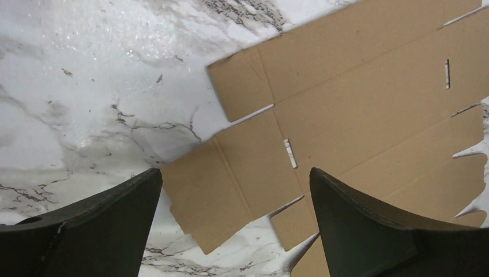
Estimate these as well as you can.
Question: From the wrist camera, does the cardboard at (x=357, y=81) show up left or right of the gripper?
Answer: right

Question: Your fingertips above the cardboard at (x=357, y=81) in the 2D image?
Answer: no

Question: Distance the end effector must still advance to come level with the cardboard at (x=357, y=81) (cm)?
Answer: 9.6 cm

